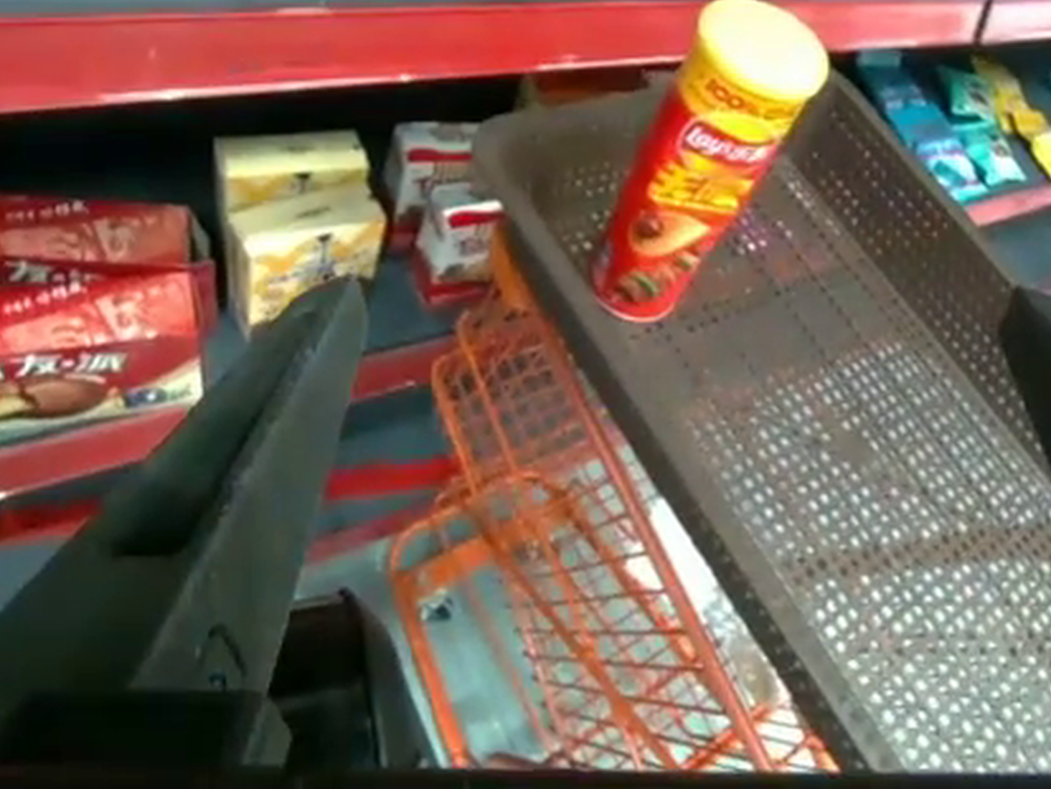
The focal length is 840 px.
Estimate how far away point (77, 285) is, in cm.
60.8
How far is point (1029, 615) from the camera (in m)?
0.560
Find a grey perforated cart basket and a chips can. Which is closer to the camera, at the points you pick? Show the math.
Grey perforated cart basket: at (813, 399), depth ≈ 58.6 cm
Chips can: at (750, 79), depth ≈ 39.6 cm
Comparison: 39.6 < 58.6
Answer: chips can
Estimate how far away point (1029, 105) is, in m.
1.453
